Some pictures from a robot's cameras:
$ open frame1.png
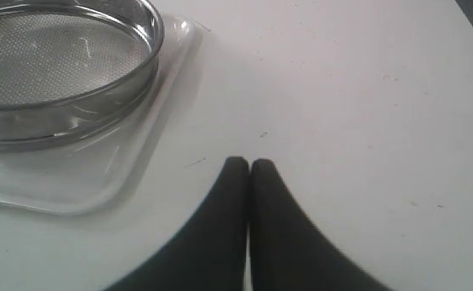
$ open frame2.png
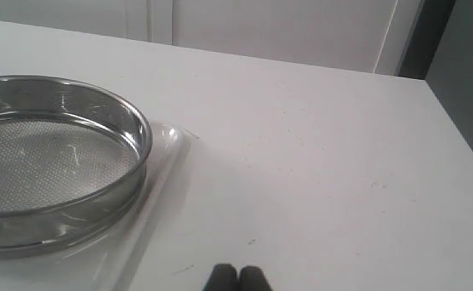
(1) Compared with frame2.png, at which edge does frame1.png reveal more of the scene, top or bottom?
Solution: bottom
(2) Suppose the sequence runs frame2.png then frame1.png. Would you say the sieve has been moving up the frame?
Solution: yes
